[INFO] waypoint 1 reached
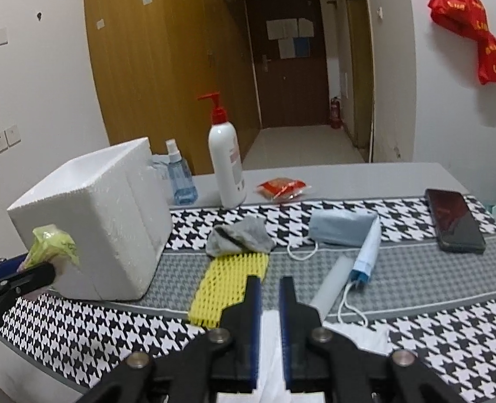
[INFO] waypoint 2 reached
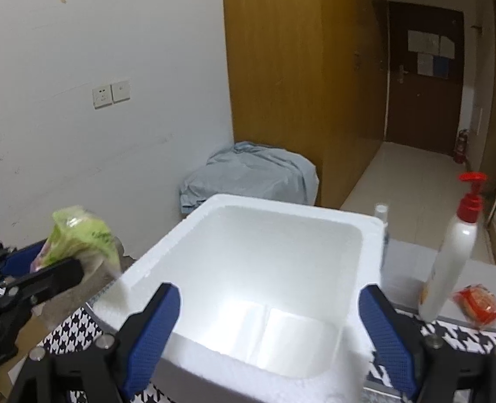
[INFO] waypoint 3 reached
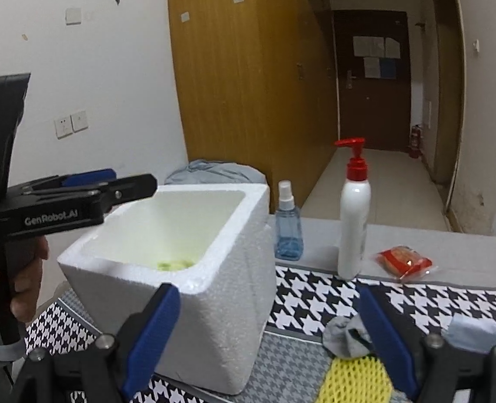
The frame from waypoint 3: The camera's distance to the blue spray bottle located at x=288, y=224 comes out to 39.9 cm.
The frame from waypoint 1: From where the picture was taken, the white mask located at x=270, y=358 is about 21.0 cm away.
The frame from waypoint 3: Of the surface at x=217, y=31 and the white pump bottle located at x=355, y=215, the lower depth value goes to the white pump bottle located at x=355, y=215.
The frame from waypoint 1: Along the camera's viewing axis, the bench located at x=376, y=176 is 49.0 cm out.
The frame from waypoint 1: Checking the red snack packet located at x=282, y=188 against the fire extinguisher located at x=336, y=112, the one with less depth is the red snack packet.
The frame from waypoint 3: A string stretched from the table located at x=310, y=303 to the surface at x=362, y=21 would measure 380.4 cm.
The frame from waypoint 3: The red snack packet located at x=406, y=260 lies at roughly 33.6 cm from the camera.
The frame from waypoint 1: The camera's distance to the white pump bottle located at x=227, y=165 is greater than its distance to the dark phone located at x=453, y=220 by 12.3 cm.
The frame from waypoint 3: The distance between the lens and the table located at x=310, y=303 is 32.9 cm.
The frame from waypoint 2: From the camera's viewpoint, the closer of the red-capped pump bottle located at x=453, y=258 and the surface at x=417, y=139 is the red-capped pump bottle located at x=453, y=258.
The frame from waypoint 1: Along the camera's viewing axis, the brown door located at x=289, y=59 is 334.7 cm out.
